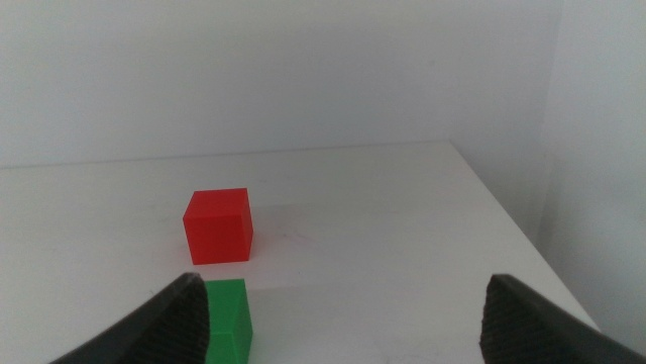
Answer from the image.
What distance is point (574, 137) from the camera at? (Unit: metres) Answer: 0.595 metres from the camera.
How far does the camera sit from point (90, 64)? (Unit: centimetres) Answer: It's roughly 58.2 centimetres from the lens.
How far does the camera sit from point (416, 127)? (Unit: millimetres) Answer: I'd say 656 millimetres.
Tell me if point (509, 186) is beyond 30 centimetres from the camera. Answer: Yes
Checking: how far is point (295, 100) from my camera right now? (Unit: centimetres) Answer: Somewhere near 62.5 centimetres.
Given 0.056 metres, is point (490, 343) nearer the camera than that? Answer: No
